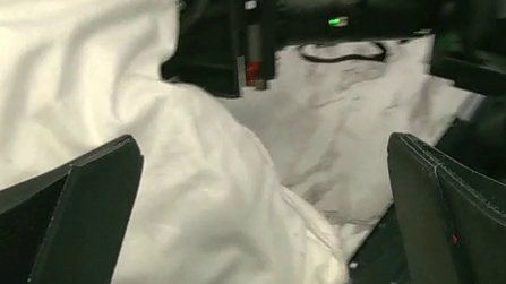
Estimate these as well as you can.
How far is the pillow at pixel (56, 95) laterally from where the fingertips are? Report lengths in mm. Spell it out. Left eighty-seven millimetres.
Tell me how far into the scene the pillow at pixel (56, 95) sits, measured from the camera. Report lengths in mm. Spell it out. One hundred eighty-three millimetres.
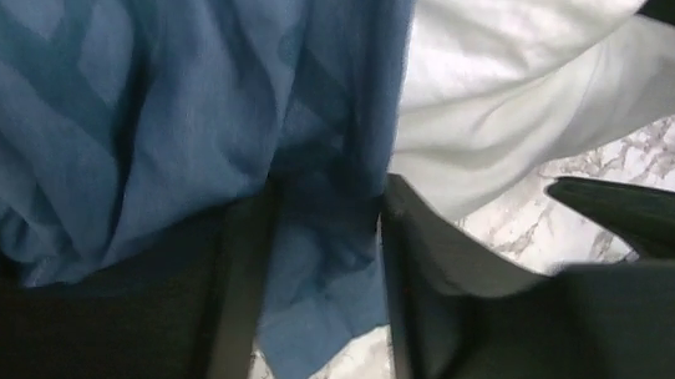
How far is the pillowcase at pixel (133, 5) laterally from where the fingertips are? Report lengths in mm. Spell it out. Left thirty-five millimetres.
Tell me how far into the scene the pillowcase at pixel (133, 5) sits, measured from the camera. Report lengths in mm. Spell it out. Ninety-six millimetres.
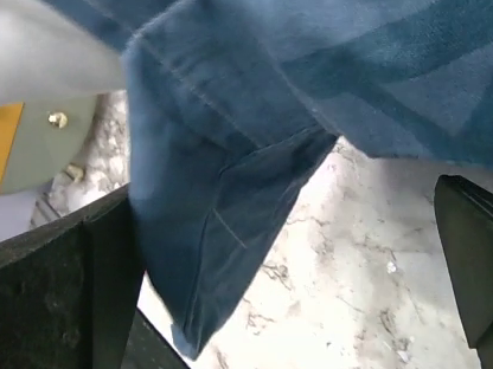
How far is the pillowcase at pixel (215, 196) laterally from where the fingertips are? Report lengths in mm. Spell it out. Left twenty-two millimetres.
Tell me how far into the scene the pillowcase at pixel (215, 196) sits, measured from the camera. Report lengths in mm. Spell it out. One hundred thirty millimetres.
